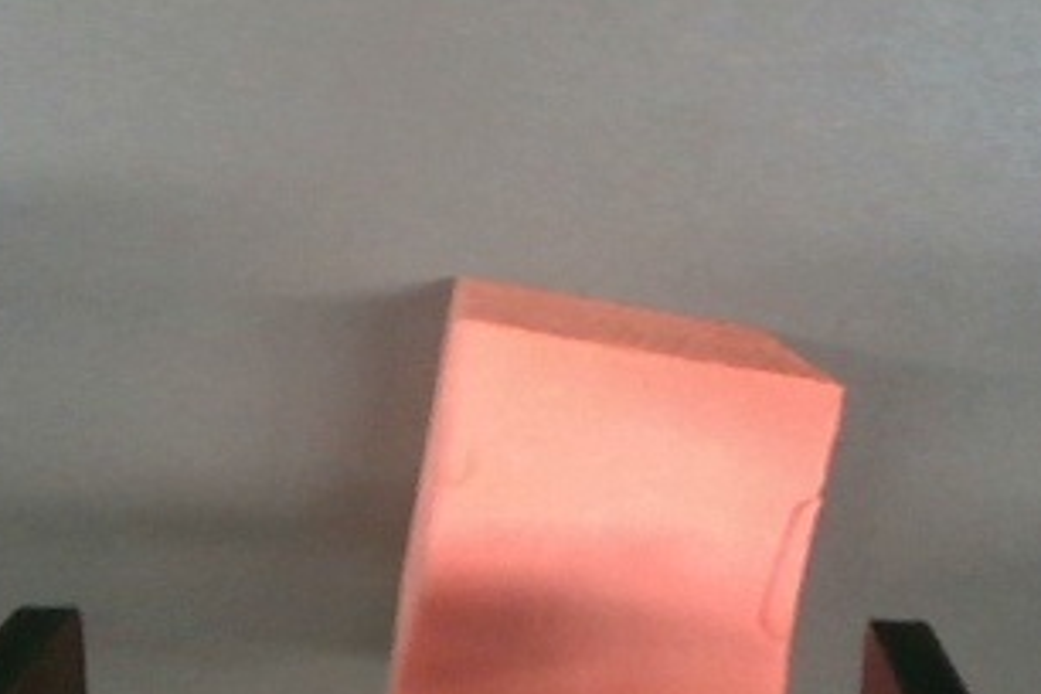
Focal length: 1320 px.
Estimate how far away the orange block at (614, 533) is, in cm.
19.2
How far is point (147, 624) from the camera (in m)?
0.247
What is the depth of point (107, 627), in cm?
24.7
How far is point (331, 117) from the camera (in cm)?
24.5
